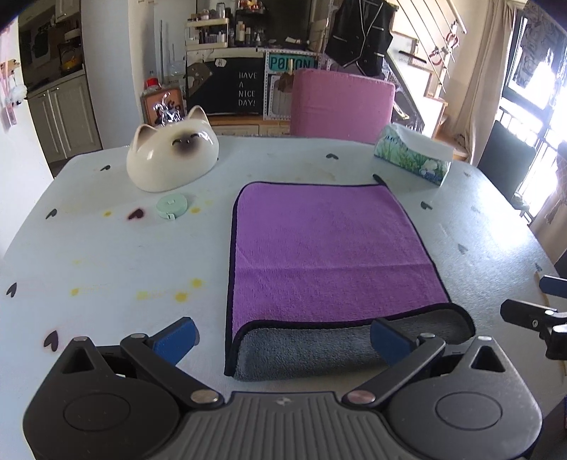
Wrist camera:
<question>Would the pale table near (106, 255) be more than 18 cm from the camera in this shot? Format: JSON</question>
<answer>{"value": true}</answer>
<question>What's the z-distance of the pink chair near (342, 103) from the camera? Measure in centimetres. Round it. Format: JSON</question>
<answer>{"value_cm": 156}</answer>
<question>Quick one: the mint tape measure near (172, 206) nearer the lens than the tissue box near (413, 154)? Format: JSON</question>
<answer>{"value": true}</answer>
<question>How far back from the lens is the grey underside near (305, 349)? Measure in centimetres. Round it. Format: JSON</question>
<answer>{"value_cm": 24}</answer>
<question>Which is at less depth: the point at (116, 88) or the white cat-shaped bowl near (172, 154)? Format: JSON</question>
<answer>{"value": "white cat-shaped bowl near (172, 154)"}</answer>
